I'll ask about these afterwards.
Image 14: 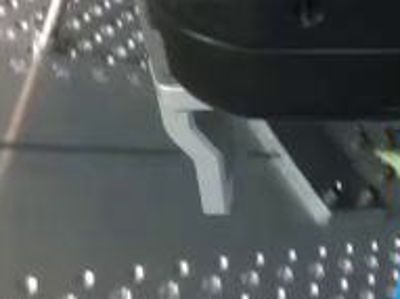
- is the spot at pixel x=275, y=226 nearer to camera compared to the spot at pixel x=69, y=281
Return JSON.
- {"estimate": false}
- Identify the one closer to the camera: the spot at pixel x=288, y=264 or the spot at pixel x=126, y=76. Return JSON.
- {"estimate": "spot at pixel x=288, y=264"}
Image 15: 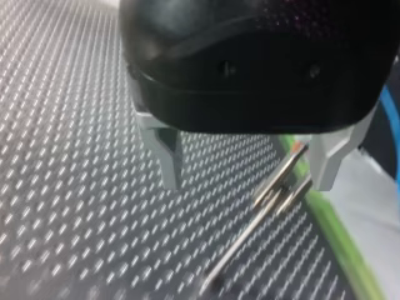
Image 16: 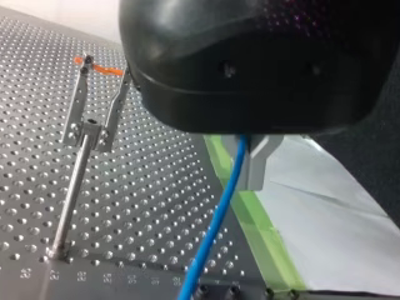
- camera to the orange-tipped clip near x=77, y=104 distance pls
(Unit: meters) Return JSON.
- {"estimate_m": 0.248}
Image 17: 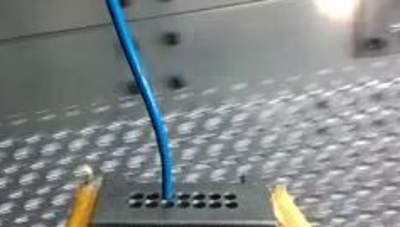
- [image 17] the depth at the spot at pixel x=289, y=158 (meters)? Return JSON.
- {"estimate_m": 0.384}
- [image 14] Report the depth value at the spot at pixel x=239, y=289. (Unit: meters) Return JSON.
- {"estimate_m": 0.261}
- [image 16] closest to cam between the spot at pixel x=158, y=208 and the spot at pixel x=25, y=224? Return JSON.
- {"estimate": "spot at pixel x=25, y=224"}
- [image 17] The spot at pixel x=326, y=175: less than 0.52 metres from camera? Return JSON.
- {"estimate": true}
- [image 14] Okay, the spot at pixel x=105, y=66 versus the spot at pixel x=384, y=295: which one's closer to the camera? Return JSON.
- {"estimate": "spot at pixel x=384, y=295"}
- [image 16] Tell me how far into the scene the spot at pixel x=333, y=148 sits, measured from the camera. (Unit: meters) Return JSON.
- {"estimate_m": 0.853}
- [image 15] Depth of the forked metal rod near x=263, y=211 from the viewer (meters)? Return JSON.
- {"estimate_m": 0.284}
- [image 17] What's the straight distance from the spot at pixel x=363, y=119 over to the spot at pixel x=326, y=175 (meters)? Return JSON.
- {"estimate_m": 0.050}
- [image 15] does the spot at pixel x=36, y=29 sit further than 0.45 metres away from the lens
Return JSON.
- {"estimate": true}
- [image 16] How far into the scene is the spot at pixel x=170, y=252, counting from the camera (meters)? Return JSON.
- {"estimate_m": 0.360}
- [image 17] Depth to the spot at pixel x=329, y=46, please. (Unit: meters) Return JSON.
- {"estimate_m": 0.367}
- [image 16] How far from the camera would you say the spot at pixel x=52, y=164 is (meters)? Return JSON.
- {"estimate_m": 0.408}
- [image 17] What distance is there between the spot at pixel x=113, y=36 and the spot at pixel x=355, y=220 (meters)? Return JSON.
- {"estimate_m": 0.232}
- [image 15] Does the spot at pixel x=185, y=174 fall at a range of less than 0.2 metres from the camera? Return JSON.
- {"estimate": false}
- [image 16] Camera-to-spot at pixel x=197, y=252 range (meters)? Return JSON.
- {"estimate_m": 0.372}
